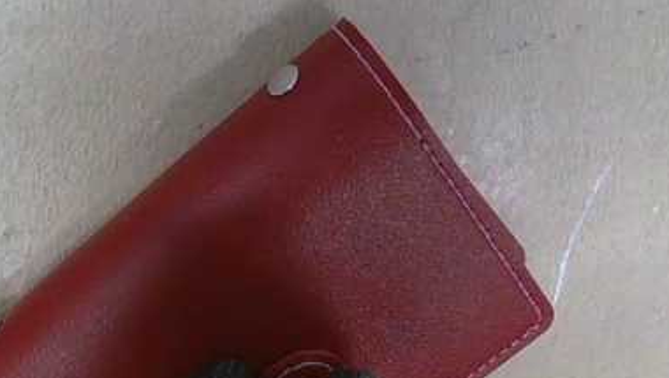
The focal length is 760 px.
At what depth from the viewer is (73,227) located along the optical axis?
0.146m

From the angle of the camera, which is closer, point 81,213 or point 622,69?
point 81,213

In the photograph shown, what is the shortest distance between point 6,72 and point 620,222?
138 mm

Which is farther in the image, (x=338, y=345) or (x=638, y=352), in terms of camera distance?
(x=638, y=352)

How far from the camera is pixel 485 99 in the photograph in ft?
0.529

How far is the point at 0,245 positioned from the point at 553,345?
13.2 cm

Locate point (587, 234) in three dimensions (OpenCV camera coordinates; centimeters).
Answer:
(6.0, 1.1, 18.1)

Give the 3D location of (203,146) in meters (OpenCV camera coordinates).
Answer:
(-0.024, -0.007, 0.137)

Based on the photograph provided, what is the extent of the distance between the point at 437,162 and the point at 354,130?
0.017 metres

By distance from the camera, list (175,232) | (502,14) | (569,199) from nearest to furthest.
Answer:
(175,232)
(502,14)
(569,199)

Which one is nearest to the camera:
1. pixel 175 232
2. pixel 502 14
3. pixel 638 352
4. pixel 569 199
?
pixel 175 232

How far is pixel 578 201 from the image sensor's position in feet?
0.581

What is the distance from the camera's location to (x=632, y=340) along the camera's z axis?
198 mm

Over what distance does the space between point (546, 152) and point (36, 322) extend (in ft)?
0.367

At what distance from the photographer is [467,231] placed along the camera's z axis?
0.473 ft

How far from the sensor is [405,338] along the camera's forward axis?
0.149m

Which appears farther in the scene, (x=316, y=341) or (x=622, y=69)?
(x=622, y=69)

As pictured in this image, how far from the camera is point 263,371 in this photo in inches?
5.74

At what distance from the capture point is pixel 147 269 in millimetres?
136

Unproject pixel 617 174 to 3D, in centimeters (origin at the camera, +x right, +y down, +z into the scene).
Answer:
(6.6, -0.3, 17.8)

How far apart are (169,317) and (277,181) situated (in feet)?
0.107

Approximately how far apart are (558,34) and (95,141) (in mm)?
96

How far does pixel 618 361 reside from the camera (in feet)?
0.654
